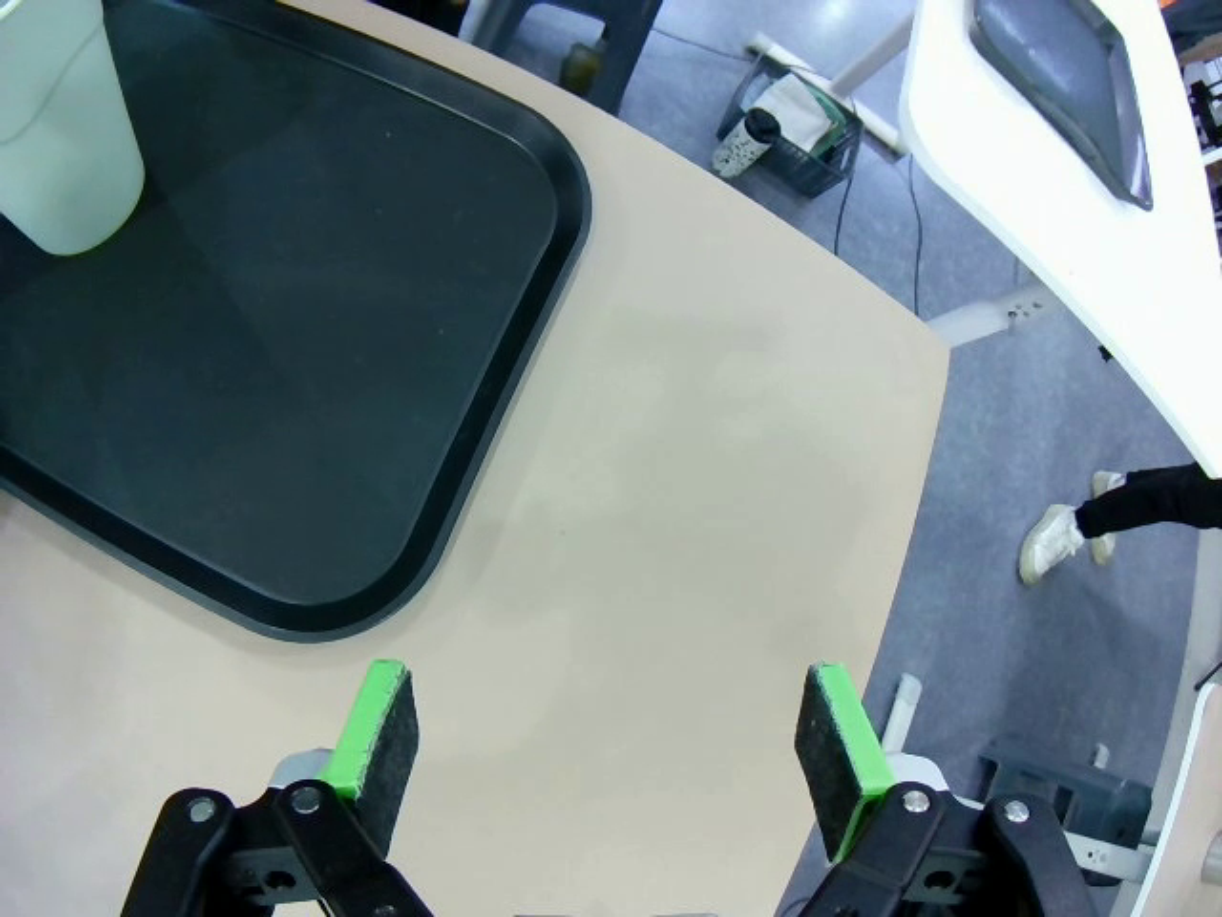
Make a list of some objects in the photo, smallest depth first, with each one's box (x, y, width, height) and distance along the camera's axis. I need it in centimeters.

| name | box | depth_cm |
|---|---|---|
| black tray | [0, 0, 590, 640] | 26.3 |
| white table | [0, 0, 947, 917] | 32.9 |
| white table | [899, 0, 323, 476] | 53.5 |
| black stool | [474, 0, 189, 113] | 110.0 |
| black basket | [716, 57, 147, 142] | 139.5 |
| white shoe | [1020, 504, 66, 82] | 154.6 |
| white shoe | [1088, 470, 39, 95] | 173.7 |

